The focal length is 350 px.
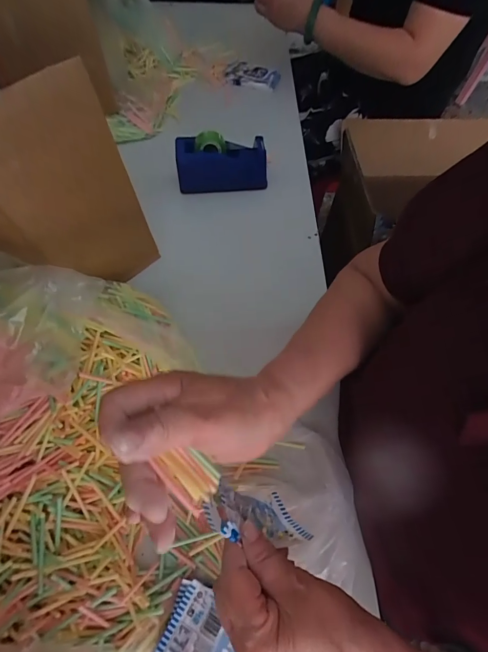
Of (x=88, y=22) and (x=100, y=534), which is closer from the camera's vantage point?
(x=100, y=534)

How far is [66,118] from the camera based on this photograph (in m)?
0.292

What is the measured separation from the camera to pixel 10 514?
311mm

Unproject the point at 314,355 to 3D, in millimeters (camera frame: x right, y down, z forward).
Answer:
(61, 25, 301)

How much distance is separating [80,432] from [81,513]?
3.05 inches

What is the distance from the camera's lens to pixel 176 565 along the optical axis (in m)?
0.333

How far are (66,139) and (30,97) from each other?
0.135 ft

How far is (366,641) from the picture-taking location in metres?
0.213

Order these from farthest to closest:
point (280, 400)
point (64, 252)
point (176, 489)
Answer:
point (64, 252), point (280, 400), point (176, 489)

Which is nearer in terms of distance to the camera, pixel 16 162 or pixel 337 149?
pixel 16 162

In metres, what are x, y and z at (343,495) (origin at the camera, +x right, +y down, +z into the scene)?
(0.098, 0.165, 0.340)

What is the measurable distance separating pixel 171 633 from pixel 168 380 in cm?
23.7

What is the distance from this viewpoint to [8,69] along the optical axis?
571 mm

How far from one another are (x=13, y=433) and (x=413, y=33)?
903 millimetres

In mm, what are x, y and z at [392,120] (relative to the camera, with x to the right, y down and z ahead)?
(340, -469, 794)

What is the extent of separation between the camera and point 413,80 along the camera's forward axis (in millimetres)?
703

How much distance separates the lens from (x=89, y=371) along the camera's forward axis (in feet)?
1.271

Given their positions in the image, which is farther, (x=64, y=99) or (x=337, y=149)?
(x=337, y=149)

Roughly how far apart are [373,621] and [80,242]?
42.3 centimetres

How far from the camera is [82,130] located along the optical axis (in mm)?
307

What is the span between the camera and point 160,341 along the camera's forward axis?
406 mm

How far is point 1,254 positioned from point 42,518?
0.251 metres

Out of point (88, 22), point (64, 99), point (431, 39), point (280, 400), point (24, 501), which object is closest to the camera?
point (280, 400)
